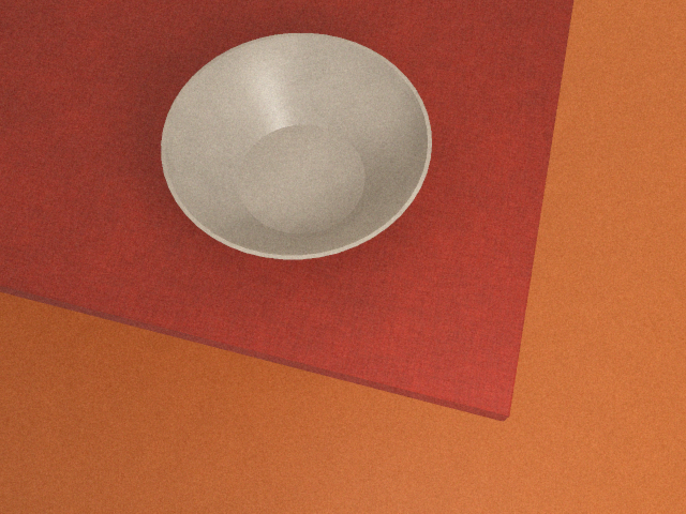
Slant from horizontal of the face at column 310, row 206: 0°
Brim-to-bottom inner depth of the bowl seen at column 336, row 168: 2.9 inches
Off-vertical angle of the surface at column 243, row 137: 44°
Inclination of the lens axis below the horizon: 66°
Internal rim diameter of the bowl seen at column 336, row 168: 9.7 inches
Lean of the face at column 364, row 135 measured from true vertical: 44°
